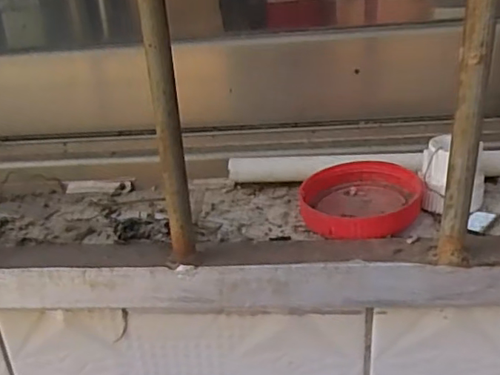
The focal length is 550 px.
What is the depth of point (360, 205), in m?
0.302
